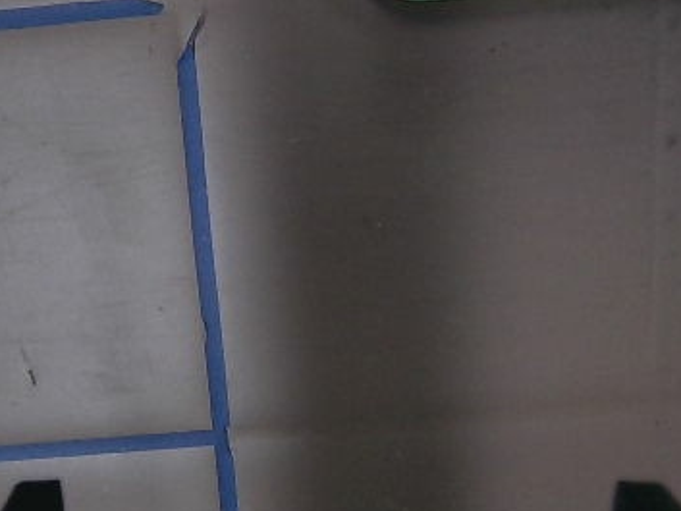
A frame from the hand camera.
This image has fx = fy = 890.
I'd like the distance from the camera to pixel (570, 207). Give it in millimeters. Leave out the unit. 480
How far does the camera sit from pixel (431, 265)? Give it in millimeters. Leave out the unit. 482
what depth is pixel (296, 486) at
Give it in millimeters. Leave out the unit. 510
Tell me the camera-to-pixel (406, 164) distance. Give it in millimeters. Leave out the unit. 466
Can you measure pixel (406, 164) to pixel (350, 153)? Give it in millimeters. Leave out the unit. 30
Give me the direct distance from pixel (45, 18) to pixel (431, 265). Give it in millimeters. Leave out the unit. 236
